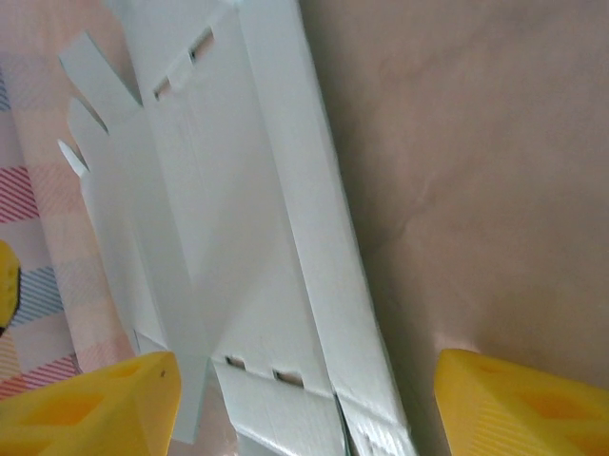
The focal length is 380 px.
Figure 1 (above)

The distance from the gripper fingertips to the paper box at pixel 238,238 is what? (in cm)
8.7
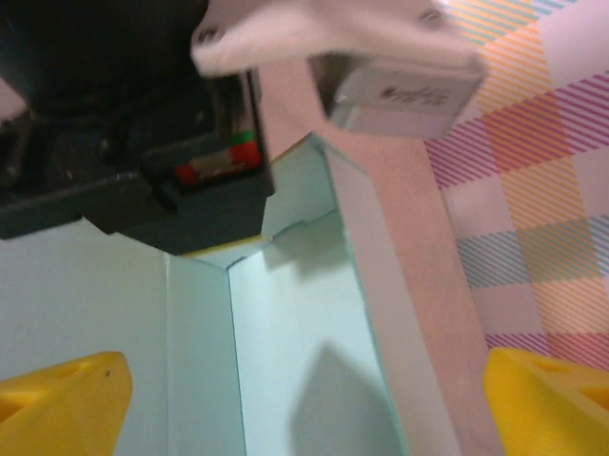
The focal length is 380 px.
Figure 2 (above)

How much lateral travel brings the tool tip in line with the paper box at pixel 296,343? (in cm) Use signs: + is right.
-0.4
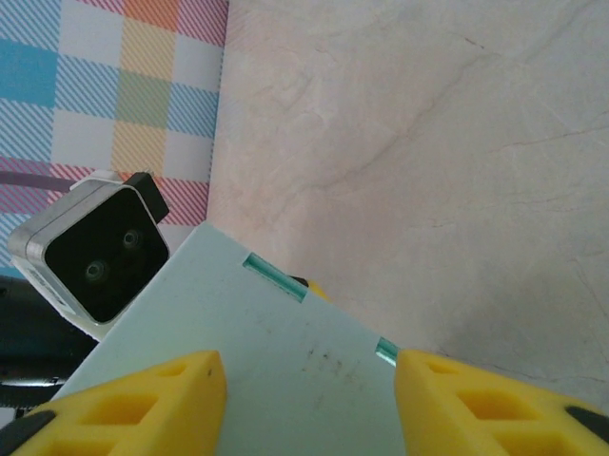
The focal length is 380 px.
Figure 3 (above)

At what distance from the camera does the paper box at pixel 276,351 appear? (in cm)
10.5
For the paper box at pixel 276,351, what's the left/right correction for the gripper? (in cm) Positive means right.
-0.8
